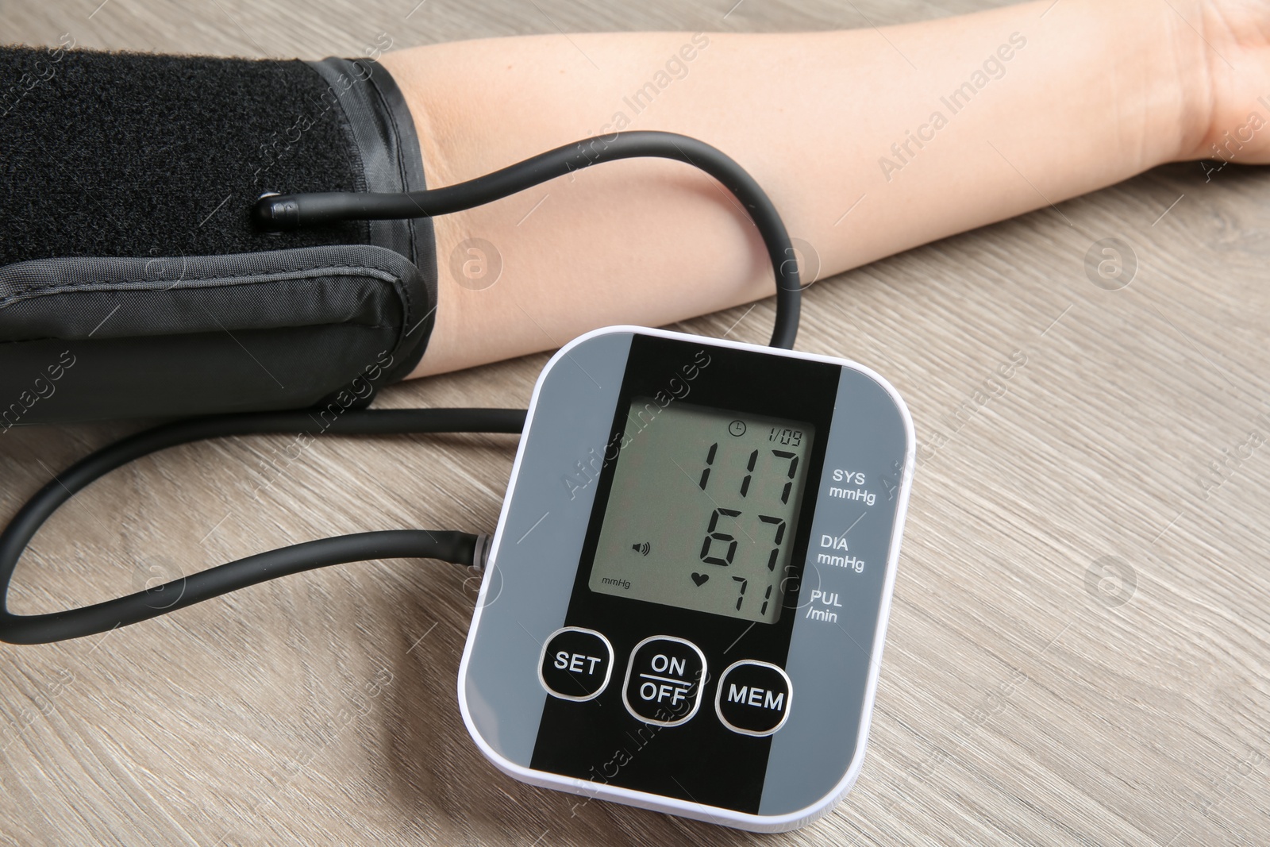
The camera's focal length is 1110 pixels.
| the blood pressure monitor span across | 10 centimetres |
